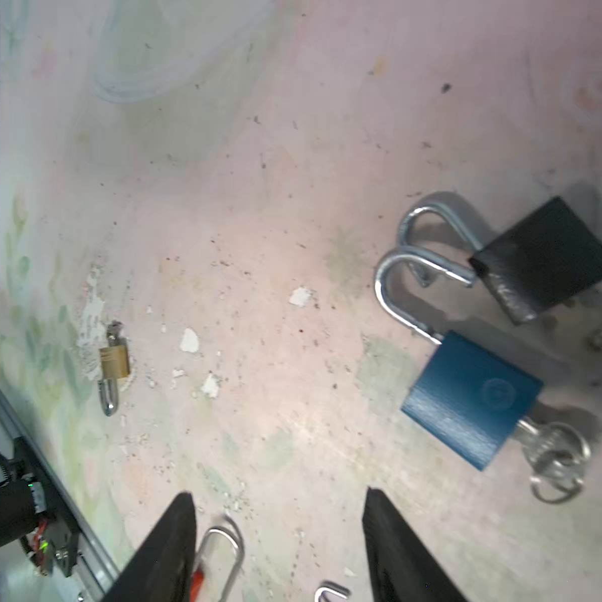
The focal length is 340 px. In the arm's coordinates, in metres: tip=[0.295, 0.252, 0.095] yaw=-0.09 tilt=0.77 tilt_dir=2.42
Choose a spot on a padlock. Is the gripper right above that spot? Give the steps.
Padlock: at (471, 398)
Where the gripper would land: (381, 422)
Offset right in the image: about 0.039 m
Offset up in the image: about 0.021 m
Image right, in the arm's axes = (cos(yaw), sin(yaw)) = (cos(-0.09), sin(-0.09)) = (0.996, -0.090)
Image up, in the arm's axes = (-sin(yaw), cos(yaw)) = (0.090, 0.996)
Move = offset right * image right + offset up * image up = 0.039 * (0.996, -0.090) + 0.021 * (0.090, 0.996) = (0.041, 0.017) m
Goal = tip + move = (0.295, 0.252) + (0.041, 0.017) = (0.336, 0.269) m
Distance to move = sqrt(0.041^2 + 0.017^2) = 0.044 m
Lined up (within 0.02 m)? 0.044 >= 0.02, so no
